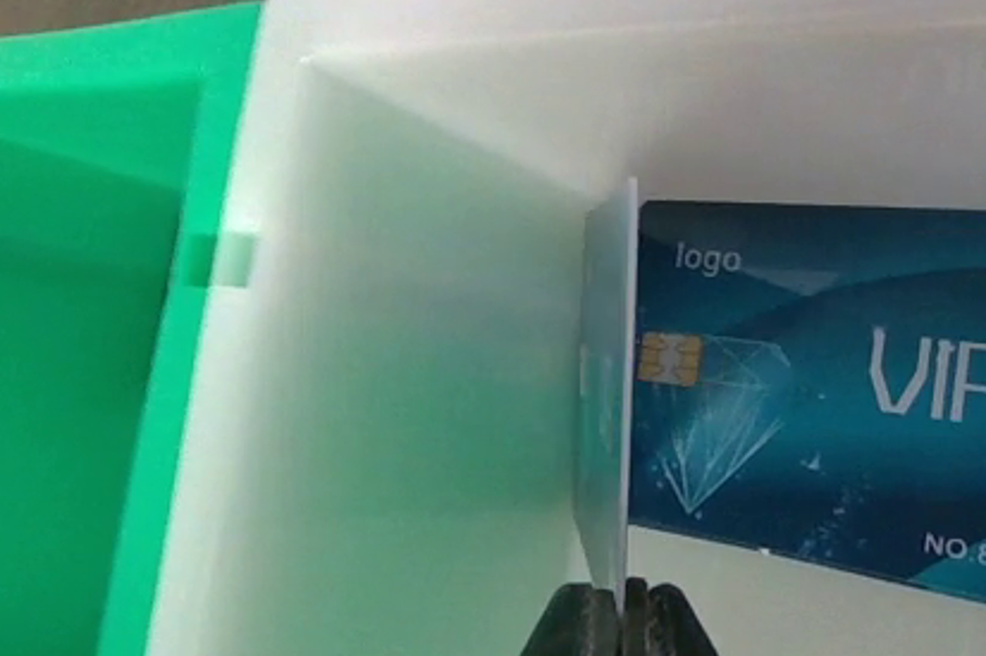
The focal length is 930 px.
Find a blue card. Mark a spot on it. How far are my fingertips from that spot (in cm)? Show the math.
Where the fingertips would meet: at (619, 641), depth ~ 9.5 cm
Blue card: at (960, 401), depth ~ 13.0 cm
Forward = object depth - fingertip depth = 13.0 - 9.5 = 3.5 cm
Right of the fingertips ~ 4.8 cm
Down from the fingertips ~ -2.1 cm
Straight-line distance = sqrt(forward**2 + right**2 + down**2) = sqrt(3.5**2 + 4.8**2 + (-2.1)**2) = 6.3 cm
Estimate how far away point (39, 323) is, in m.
0.203
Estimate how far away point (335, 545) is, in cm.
12.0
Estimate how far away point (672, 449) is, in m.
0.152
